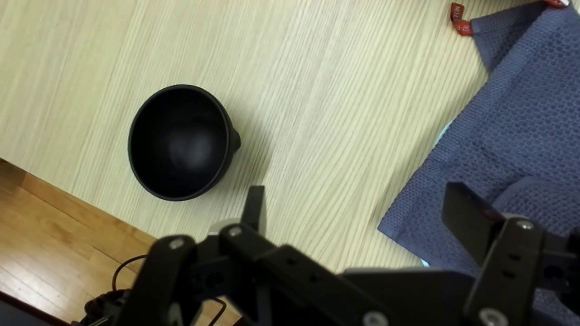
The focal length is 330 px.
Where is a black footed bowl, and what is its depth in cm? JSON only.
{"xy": [184, 137], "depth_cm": 39.0}
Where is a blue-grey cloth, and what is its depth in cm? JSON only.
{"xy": [506, 151], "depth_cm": 28.3}
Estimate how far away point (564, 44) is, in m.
0.276
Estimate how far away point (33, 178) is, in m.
1.416
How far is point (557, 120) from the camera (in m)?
0.275
